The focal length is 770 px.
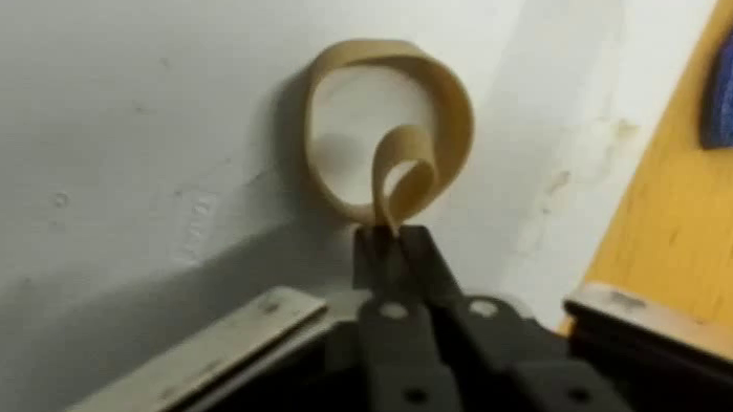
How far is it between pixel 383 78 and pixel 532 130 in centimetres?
4.0

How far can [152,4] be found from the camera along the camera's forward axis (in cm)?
16.6

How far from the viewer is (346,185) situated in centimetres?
19.1

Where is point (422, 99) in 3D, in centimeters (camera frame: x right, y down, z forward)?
(1.3, -2.6, 18.7)

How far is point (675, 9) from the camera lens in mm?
185

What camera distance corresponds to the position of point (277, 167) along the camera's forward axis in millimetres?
187

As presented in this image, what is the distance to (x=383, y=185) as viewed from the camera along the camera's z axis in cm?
16.8

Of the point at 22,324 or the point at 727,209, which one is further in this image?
the point at 727,209

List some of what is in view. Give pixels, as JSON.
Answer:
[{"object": "tan band", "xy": [457, 116]}]

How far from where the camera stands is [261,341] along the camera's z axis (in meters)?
0.116

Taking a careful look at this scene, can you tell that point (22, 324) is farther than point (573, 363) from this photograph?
Yes

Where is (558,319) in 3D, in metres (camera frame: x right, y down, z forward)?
(0.051, 0.031, 0.218)

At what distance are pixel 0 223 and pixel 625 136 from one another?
15.5cm

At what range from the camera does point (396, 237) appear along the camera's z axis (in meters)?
0.164

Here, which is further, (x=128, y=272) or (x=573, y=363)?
(x=128, y=272)

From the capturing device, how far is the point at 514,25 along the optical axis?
7.21 inches

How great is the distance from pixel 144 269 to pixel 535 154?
0.102m

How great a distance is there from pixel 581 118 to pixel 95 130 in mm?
117
